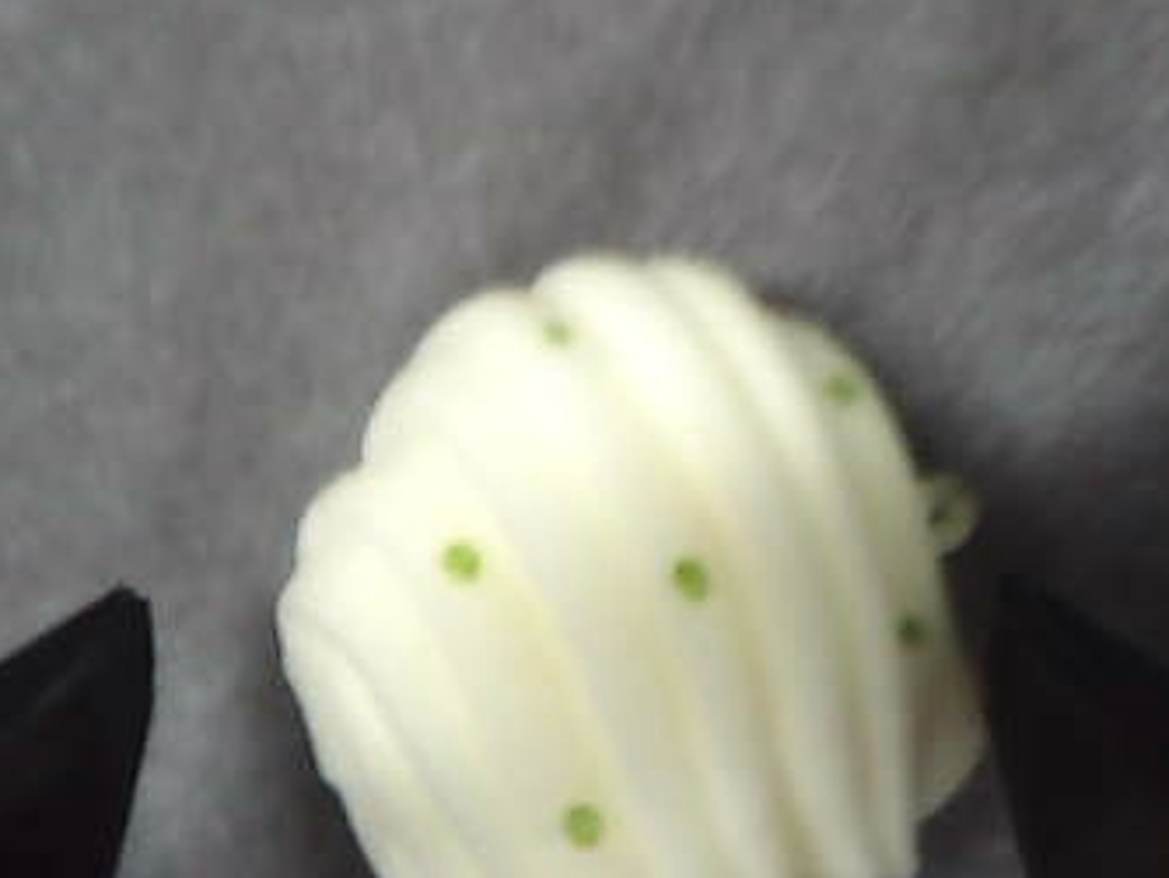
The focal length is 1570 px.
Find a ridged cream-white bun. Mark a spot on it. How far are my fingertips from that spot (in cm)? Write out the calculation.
Where the fingertips would meet: pixel (583, 639), depth ≈ 12.3 cm
Ridged cream-white bun: pixel (628, 617), depth ≈ 11.0 cm
Forward = object depth − fingertip depth = 11.0 − 12.3 = -1.3 cm
Right of the fingertips ≈ 0.3 cm
Down from the fingertips ≈ -0.5 cm
Distance = √(forward² + right² + down²) = √((-1.3)² + 0.3² + (-0.5)²) = 1.4 cm
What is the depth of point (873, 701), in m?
0.112
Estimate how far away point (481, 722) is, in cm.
11.1
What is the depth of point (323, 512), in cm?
12.5
